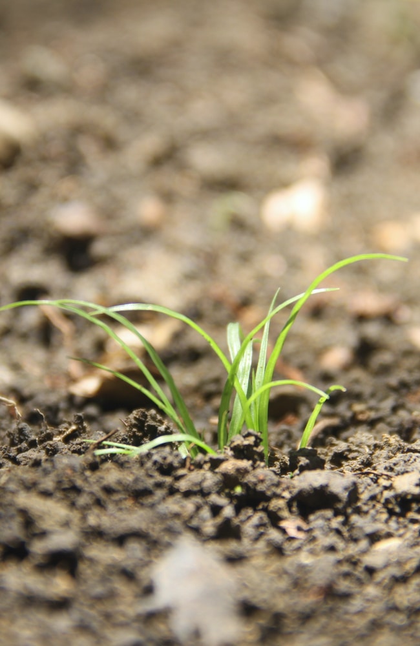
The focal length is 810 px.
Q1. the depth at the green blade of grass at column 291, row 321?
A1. 197 mm

